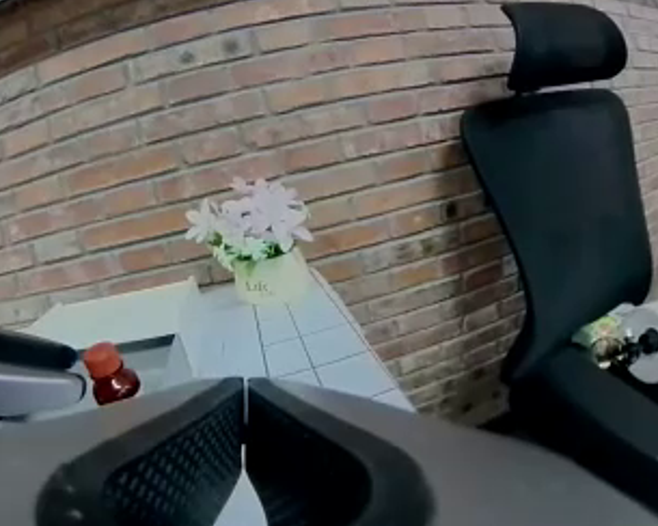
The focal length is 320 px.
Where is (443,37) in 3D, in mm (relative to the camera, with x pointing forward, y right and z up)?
(615, 269, 467)

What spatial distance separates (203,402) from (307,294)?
45.1 centimetres

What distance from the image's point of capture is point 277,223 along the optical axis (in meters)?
0.457

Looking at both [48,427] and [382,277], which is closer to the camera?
[48,427]

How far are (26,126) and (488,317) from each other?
1160 mm

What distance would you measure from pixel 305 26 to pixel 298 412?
0.661 metres

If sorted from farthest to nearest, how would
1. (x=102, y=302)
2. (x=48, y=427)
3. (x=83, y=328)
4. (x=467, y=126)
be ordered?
(x=467, y=126) → (x=102, y=302) → (x=83, y=328) → (x=48, y=427)

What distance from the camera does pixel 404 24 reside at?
0.585m

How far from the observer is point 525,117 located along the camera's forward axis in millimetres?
622

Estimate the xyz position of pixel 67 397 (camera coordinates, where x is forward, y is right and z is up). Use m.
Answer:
(0.177, -0.177, -0.103)

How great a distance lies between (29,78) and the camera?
15.65 inches

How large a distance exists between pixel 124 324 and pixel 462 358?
2.698ft

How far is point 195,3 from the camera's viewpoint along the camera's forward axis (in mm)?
459

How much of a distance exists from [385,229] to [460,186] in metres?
0.202

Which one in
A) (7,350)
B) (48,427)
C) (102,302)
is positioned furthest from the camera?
(102,302)

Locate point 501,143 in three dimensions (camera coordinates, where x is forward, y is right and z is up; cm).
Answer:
(61.0, 34.6, 22.2)

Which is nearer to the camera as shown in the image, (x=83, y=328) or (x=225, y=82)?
(x=83, y=328)

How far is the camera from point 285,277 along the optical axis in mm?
516

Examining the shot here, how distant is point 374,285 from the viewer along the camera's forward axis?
2.390 feet

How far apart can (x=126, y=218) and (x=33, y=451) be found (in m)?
0.604

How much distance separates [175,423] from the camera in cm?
7.4

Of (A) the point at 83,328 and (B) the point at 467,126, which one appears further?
(B) the point at 467,126

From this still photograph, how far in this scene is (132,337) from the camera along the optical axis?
1.094 feet
